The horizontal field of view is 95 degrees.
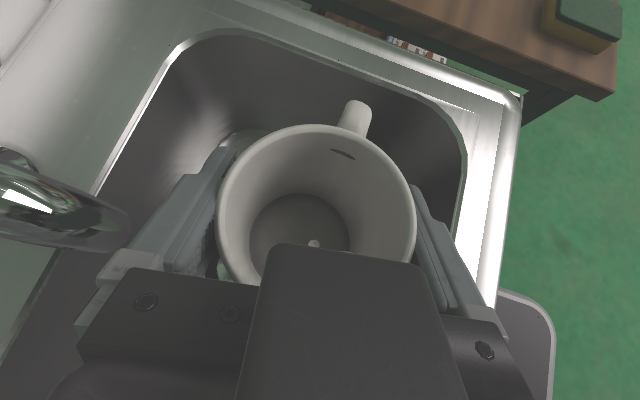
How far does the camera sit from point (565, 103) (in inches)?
54.98

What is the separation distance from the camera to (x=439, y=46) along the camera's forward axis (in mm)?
448

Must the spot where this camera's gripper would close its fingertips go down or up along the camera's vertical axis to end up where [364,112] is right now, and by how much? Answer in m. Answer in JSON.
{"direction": "up", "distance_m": 0.036}

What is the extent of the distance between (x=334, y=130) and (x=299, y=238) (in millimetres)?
95

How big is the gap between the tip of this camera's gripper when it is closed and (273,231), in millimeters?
57

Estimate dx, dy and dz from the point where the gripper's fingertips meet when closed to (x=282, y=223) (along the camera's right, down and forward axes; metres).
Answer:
(-0.023, 0.022, 0.043)

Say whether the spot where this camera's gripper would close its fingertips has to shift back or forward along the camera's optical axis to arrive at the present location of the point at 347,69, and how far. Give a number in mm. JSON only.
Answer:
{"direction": "forward", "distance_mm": 65}

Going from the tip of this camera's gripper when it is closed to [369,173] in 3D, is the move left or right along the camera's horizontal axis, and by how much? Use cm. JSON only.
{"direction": "right", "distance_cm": 2.6}

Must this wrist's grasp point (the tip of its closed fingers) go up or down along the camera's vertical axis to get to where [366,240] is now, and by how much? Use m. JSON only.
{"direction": "down", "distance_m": 0.030}

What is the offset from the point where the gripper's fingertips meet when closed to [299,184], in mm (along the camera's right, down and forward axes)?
(-11, -4, 31)

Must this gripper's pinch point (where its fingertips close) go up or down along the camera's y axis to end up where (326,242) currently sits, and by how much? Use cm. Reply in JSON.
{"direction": "down", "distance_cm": 3.5}

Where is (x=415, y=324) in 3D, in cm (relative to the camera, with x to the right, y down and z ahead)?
(1.5, 2.0, 4.7)

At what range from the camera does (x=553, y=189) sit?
1.27m

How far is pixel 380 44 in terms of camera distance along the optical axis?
0.751 ft

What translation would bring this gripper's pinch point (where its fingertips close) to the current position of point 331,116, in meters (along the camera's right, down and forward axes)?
(0.013, -0.071, 0.117)

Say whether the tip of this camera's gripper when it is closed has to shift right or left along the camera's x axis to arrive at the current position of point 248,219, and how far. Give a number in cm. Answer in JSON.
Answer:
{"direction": "left", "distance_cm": 4.0}

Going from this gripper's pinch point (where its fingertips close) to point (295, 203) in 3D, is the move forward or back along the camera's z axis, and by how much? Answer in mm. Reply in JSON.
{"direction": "forward", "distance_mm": 48}

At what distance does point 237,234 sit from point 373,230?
0.07 m

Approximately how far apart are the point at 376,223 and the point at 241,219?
0.230ft

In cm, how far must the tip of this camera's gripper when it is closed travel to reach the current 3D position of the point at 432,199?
12.7
